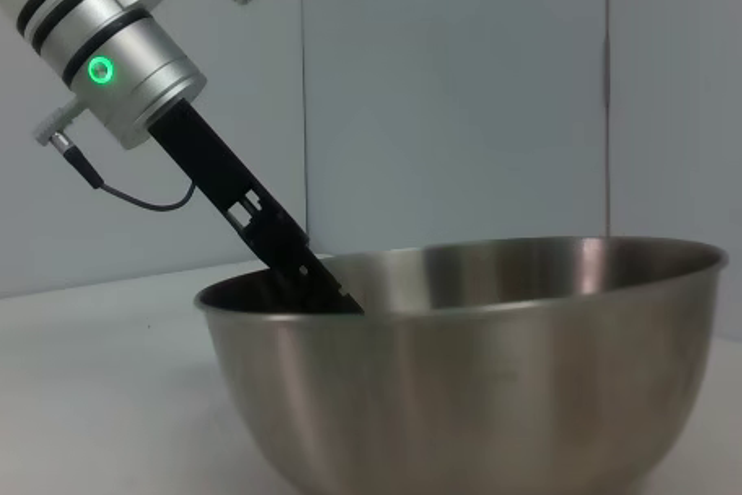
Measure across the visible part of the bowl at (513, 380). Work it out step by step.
Real size ≈ 17.7 cm
Edges: (239, 408), (705, 362)
Size in the image = √((705 - 239)² + (408 - 362)²) = 468 px
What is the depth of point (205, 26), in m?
0.942
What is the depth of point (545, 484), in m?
0.346
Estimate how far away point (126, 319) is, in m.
0.761
